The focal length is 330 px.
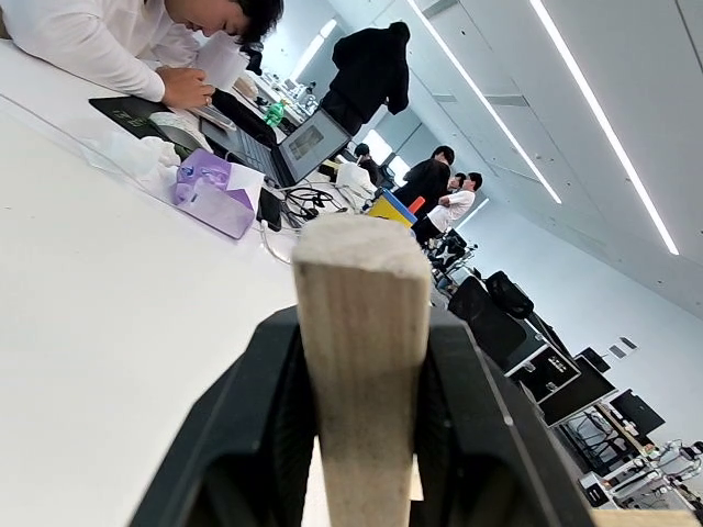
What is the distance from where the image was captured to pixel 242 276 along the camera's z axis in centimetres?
44.7

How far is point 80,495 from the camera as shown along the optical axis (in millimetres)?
170

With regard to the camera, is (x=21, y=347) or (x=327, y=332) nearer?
(x=327, y=332)

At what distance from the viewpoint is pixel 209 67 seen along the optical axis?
97.9cm

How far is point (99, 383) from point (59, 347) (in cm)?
3.5

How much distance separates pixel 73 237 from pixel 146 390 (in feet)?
0.54

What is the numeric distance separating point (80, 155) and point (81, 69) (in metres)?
0.26

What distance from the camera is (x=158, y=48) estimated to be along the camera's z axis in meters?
0.87

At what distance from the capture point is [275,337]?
72 mm

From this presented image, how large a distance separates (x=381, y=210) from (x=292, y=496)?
585 mm

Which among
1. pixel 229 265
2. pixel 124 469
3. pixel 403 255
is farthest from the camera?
pixel 229 265

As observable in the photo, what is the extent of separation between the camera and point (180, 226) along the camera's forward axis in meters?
0.43

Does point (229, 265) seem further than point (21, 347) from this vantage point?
Yes

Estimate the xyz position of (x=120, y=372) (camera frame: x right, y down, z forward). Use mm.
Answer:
(-167, 60, 234)

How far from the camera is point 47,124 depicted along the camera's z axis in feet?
1.27

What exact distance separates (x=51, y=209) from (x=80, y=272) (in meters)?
0.08

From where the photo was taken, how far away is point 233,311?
0.38m

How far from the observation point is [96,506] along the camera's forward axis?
17.2cm

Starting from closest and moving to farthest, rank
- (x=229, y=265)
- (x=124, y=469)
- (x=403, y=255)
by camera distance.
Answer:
(x=403, y=255) < (x=124, y=469) < (x=229, y=265)

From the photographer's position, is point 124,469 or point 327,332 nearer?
point 327,332

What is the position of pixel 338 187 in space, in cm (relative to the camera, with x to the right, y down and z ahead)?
(-9.6, -48.6, 161.2)

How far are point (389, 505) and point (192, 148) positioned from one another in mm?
729

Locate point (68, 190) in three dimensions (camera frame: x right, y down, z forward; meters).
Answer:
(-0.290, -0.097, 0.332)
